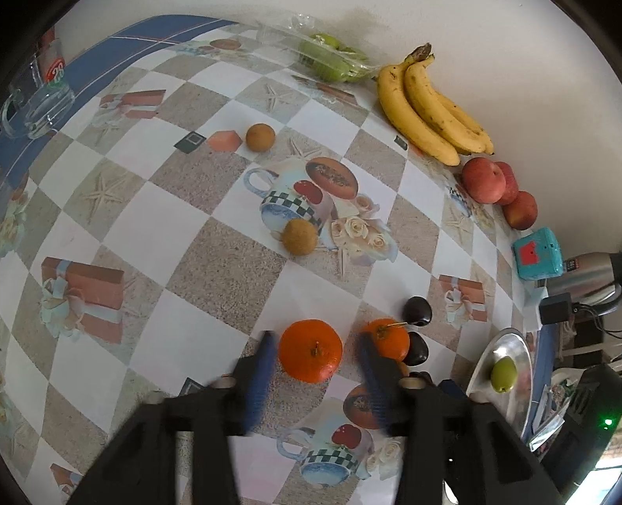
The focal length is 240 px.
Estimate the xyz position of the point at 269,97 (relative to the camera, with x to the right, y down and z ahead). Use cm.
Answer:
(-4.5, -17.0, 22.0)

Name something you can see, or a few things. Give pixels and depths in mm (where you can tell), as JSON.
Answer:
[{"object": "orange", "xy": [311, 351], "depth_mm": 113}, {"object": "glass mug", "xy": [36, 107]}]

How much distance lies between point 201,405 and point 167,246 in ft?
0.398

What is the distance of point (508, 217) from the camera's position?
0.339 m

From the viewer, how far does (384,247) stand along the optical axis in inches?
8.17

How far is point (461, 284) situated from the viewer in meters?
0.232

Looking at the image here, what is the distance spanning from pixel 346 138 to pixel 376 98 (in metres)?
0.144

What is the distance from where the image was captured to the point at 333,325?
0.169m

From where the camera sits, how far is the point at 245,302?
154 millimetres

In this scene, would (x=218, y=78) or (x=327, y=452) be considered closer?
(x=327, y=452)

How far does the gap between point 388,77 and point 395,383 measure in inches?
13.34

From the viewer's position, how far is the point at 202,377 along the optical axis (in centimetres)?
12.7

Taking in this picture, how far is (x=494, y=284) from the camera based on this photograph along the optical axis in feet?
0.854

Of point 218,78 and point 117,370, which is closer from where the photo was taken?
point 117,370

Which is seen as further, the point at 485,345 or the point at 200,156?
the point at 485,345

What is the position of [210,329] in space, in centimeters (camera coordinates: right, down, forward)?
(-6.5, 4.9, 14.0)

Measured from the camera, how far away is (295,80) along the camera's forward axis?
0.810 ft

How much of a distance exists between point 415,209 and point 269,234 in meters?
0.158
